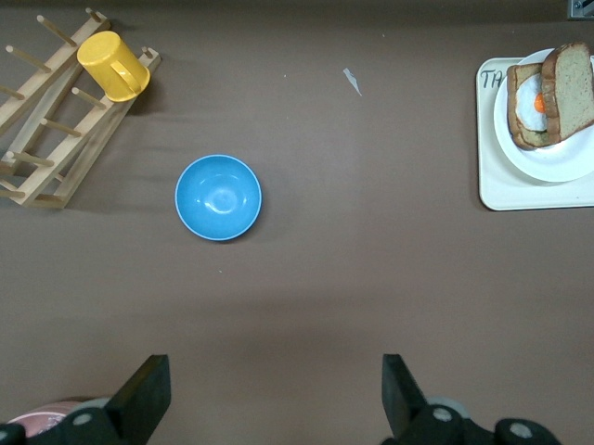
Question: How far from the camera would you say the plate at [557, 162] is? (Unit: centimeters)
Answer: 63.8 centimeters

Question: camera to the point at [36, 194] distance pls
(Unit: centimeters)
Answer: 52.6 centimeters

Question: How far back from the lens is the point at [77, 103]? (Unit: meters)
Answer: 0.606 meters

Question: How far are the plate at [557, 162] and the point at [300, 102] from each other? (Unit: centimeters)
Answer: 47.2 centimeters

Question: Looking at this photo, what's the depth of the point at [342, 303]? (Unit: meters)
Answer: 0.628 meters

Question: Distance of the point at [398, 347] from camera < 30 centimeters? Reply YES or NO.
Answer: NO

